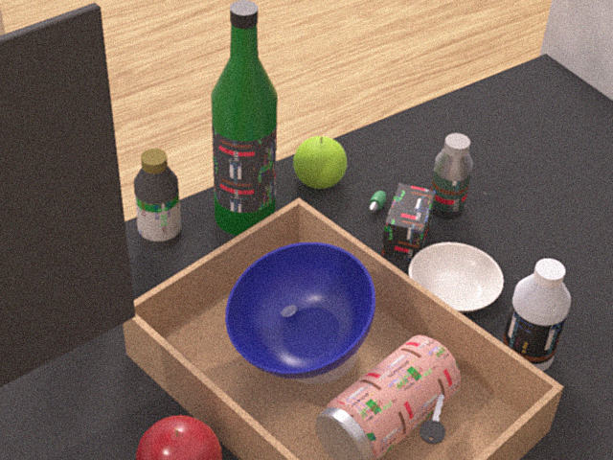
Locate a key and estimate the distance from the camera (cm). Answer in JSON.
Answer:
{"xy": [434, 426], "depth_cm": 103.1}

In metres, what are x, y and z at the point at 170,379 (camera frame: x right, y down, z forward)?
(-0.141, 0.155, 1.083)

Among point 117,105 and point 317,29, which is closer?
point 117,105

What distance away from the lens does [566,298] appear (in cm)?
109.0

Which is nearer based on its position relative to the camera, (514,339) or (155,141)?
(514,339)

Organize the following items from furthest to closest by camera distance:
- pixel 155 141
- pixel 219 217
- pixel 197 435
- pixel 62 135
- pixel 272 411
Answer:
pixel 155 141 > pixel 219 217 > pixel 272 411 > pixel 197 435 > pixel 62 135

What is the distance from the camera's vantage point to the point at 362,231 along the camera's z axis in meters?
1.301

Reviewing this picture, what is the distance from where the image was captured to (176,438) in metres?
0.976

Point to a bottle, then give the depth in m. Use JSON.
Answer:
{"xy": [157, 201], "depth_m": 1.209}

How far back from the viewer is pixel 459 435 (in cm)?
107.9

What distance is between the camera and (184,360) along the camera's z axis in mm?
1045

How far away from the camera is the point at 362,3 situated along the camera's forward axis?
9.886 feet

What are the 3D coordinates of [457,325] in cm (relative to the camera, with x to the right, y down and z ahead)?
(16.0, 10.1, 110.8)

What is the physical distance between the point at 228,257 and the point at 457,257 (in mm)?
282

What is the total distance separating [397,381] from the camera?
3.395ft

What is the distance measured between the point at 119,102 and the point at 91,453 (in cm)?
169.1

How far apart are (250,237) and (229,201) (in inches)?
3.30

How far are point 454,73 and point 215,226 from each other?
161.8 cm

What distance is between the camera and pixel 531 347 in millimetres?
1117
